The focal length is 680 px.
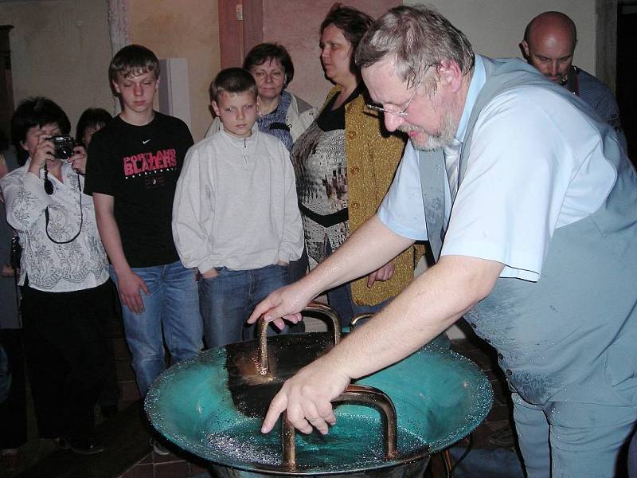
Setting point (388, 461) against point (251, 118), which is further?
point (251, 118)

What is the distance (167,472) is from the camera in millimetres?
3182

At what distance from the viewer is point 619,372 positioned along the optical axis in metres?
1.66

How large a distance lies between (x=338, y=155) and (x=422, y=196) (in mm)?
1265

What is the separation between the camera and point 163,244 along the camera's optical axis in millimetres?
3215

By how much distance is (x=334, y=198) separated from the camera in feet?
10.6

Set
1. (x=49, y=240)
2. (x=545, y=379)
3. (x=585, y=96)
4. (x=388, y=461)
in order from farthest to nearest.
1. (x=585, y=96)
2. (x=49, y=240)
3. (x=545, y=379)
4. (x=388, y=461)

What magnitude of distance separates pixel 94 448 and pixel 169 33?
3730mm

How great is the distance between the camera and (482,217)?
1389mm

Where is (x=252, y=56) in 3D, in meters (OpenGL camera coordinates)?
(-0.34, 0.95, -3.58)

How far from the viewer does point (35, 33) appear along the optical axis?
8.21 meters

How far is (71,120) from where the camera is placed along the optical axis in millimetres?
7938

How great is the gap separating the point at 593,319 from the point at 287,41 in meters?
2.86

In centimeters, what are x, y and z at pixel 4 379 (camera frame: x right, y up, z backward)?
(-119, -53, -259)

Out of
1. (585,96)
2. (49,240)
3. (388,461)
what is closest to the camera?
(388,461)

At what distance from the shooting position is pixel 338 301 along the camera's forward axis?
3402mm

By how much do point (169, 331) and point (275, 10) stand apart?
6.40ft

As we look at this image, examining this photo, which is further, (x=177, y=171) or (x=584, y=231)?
(x=177, y=171)

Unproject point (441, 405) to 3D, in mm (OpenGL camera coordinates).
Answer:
(333, -450, -1850)

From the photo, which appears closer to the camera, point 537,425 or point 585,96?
point 537,425

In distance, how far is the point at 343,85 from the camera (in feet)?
10.8

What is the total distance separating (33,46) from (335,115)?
631 cm

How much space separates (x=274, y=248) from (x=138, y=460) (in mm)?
1202
